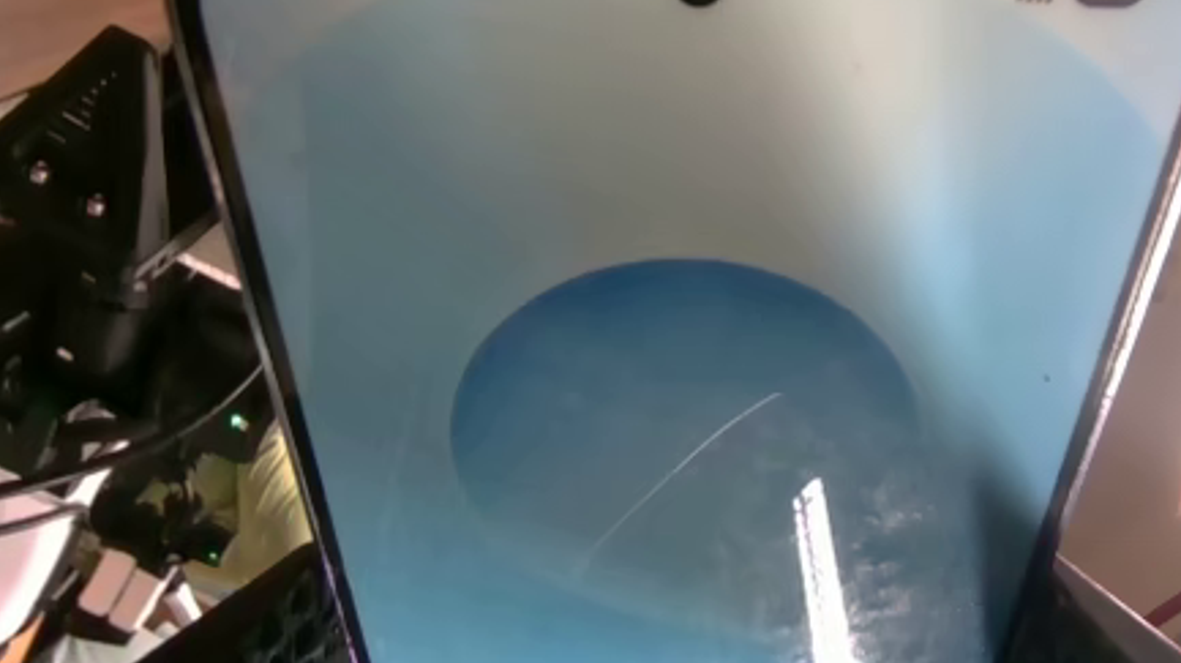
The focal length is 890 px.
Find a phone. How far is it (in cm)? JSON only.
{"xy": [705, 165], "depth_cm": 6.7}
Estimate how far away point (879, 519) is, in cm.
8.3
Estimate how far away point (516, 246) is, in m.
0.07
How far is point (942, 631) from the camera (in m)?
0.09
